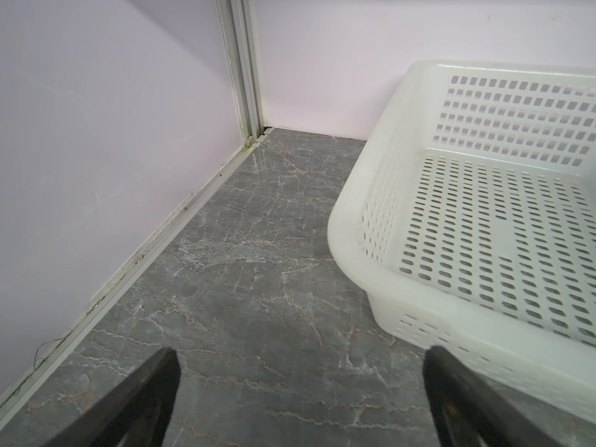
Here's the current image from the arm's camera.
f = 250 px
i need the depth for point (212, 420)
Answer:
Looks like 16.7 cm.
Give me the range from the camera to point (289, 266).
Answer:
About 24.7 cm.
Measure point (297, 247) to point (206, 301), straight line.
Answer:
I'd say 9.9 cm.
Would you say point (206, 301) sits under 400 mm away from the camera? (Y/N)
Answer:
Y
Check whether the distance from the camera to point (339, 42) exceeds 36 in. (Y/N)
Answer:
N
